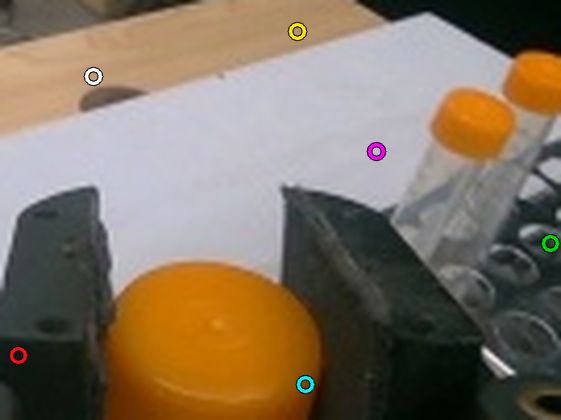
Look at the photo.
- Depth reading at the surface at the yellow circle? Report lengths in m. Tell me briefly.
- I'd say 0.626 metres.
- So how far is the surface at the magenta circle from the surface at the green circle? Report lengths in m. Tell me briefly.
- Looks like 0.174 metres.
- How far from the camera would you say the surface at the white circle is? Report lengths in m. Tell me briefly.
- It's about 0.515 metres away.
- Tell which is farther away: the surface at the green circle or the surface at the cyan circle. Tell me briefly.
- I'd go with the surface at the green circle.
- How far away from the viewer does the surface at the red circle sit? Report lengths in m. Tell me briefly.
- The depth is 0.074 metres.
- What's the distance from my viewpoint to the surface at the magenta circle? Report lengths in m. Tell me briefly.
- Estimated at 0.489 metres.
